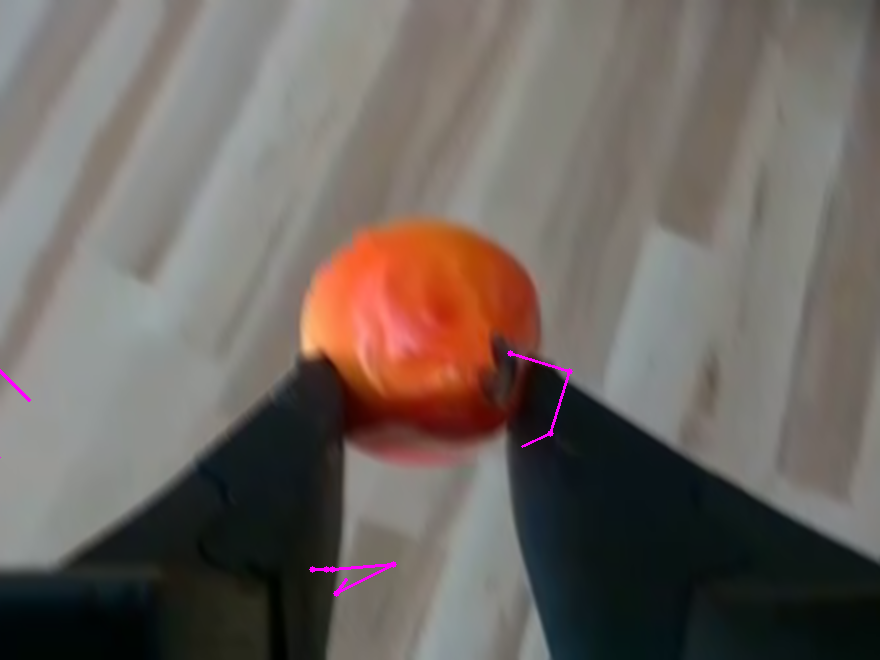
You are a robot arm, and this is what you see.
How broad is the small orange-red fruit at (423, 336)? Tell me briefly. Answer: Around 3.1 cm, I'd say.
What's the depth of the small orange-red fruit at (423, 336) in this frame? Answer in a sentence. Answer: The depth is 9.9 cm.
